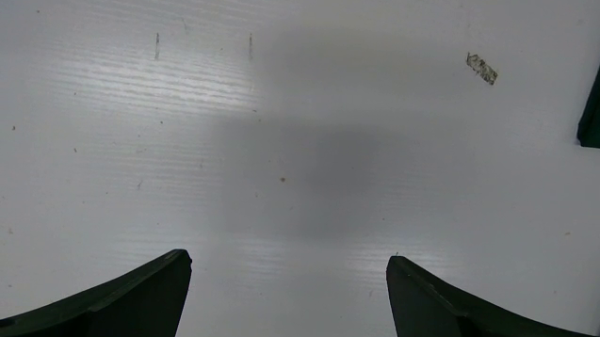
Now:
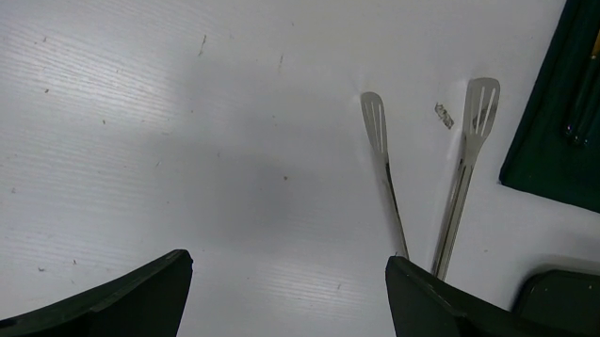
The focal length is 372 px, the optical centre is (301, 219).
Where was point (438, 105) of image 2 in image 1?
[471, 56]
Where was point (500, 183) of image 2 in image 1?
[579, 143]
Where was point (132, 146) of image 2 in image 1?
[109, 170]
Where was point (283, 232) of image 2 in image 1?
[292, 240]
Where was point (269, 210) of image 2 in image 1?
[271, 218]
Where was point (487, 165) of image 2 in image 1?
[556, 122]
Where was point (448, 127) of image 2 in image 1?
[490, 82]
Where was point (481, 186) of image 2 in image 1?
[555, 151]
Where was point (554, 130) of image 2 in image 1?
out of view
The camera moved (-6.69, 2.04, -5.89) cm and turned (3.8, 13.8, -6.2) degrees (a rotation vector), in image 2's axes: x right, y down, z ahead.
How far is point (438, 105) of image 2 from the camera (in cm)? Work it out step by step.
Match in image 1: (471, 56)
Lens distortion: small
Without the rotation = (471, 56) rotated by (-3.8, -13.8, 6.2) degrees = (382, 109)
Parallax in x = 382 − 438 = -56 px
Pixels from centre = 382 − 301 = 81 px
Depth = (focal length × move right − pixels from centre × move ahead) / parallax = (372 × (-6.69) − 81 × (-5.89)) / (-56) = (-2488.68 − (-477.09)) / (-56) = -2011.59 / (-56) = 35.9 cm
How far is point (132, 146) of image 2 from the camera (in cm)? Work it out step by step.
Match in image 1: (109, 170)
Lens distortion: small
Without the rotation = (109, 170) rotated by (-3.8, -13.8, 6.2) degrees = (-14, 159)
Parallax in x = -14 − 132 = -146 px
Pixels from centre = -14 − 301 = -315 px
Depth = (focal length × move right − pixels from centre × move ahead) / parallax = (372 × (-6.69) − (-315) × (-5.89)) / (-146) = (-2488.68 − 1855.35) / (-146) = -4344.03 / (-146) = 29.8 cm
